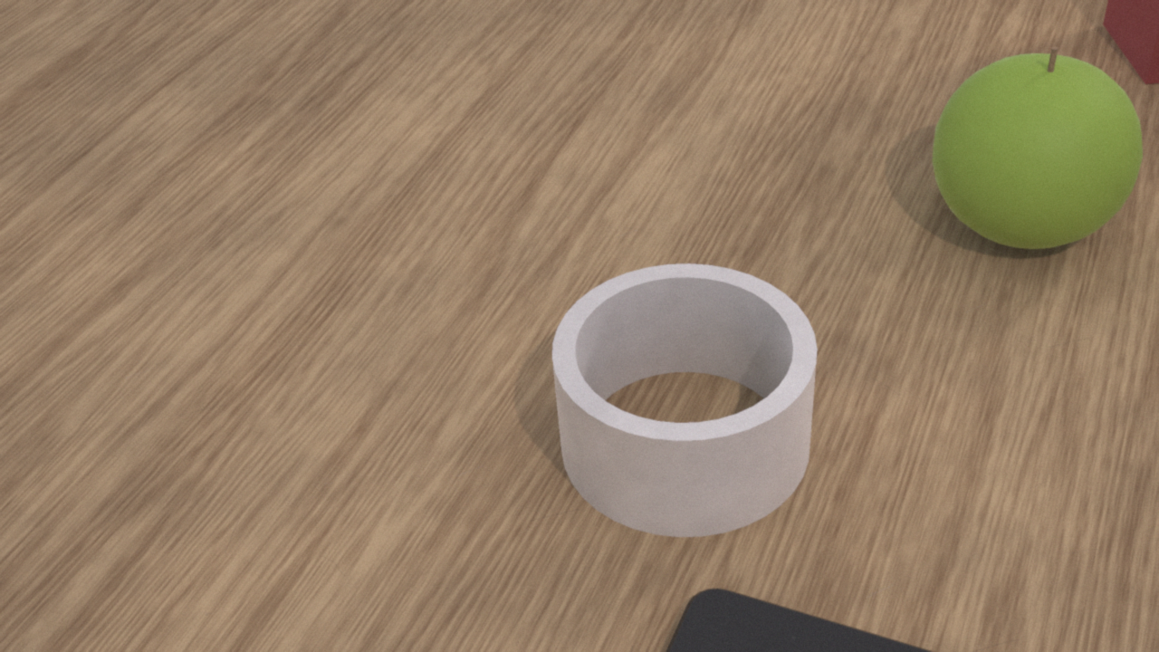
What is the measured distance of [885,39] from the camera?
714 millimetres

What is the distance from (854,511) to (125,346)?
0.306 m

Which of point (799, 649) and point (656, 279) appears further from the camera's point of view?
point (656, 279)

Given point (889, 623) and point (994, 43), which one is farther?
point (994, 43)

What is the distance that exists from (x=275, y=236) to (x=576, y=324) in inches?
7.70

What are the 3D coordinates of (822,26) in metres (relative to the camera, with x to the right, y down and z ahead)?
(0.132, -0.163, 0.728)

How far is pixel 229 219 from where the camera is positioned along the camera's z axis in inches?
24.65

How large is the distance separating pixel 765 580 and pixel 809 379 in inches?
2.72

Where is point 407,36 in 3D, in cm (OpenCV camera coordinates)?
(-9.6, -16.2, 74.9)

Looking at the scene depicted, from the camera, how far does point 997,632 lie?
428 millimetres

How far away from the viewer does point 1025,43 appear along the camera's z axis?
0.702 meters

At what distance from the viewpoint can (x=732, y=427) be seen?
0.437 metres

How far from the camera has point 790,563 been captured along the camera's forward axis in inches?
17.87

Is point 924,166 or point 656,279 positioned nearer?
point 656,279

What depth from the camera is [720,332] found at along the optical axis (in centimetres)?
51.1

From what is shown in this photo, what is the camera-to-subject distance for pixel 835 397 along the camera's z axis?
513mm

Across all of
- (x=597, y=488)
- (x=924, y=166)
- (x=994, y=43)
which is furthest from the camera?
(x=994, y=43)

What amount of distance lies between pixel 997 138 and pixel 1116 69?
19.1 cm

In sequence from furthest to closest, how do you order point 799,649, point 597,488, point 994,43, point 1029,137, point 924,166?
point 994,43
point 924,166
point 1029,137
point 597,488
point 799,649

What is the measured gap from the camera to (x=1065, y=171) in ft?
1.712

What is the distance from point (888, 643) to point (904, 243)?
0.711 feet

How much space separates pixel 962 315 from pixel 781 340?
103mm

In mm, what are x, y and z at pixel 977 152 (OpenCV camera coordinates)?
(159, -69, 535)
